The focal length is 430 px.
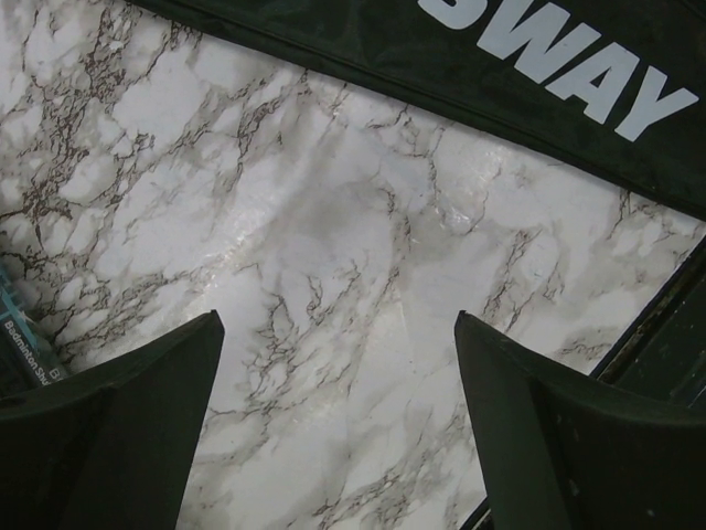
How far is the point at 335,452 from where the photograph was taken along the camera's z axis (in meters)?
0.318

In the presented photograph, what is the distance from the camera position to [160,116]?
10.67 inches

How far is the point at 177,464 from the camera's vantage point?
0.373ft

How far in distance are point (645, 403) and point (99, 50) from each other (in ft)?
1.054

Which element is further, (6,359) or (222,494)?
(222,494)

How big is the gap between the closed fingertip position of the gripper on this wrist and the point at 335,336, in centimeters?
15.8

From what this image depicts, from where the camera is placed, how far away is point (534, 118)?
11.50 inches

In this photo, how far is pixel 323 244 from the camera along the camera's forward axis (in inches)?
11.56

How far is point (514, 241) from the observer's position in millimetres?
307

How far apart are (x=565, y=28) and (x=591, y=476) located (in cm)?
31.3

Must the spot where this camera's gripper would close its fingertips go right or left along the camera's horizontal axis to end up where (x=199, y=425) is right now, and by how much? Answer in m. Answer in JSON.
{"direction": "left", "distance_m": 0.041}

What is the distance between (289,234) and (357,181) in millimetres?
58

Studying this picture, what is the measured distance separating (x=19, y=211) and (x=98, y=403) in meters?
0.261

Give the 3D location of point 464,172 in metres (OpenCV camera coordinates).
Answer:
(0.075, -0.067, 0.296)

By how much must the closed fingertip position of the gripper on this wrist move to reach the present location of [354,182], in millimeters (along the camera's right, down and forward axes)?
(5, -77, 140)

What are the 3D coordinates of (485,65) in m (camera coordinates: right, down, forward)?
(0.086, -0.135, 0.283)

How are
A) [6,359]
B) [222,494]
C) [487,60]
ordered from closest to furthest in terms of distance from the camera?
[6,359] → [487,60] → [222,494]

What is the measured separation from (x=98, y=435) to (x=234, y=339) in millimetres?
222

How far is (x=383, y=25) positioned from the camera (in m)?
0.271

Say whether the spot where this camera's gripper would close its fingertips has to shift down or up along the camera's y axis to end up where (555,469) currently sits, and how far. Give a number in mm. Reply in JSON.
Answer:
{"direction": "down", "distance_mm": 17}

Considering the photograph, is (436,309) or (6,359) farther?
(436,309)

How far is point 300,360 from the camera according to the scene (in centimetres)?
30.5

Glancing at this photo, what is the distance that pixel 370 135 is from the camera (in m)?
0.286

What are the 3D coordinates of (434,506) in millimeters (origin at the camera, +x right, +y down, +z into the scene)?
(61, 184, 334)

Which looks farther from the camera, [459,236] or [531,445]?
[459,236]

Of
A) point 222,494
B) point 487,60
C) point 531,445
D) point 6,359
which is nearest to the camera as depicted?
point 531,445
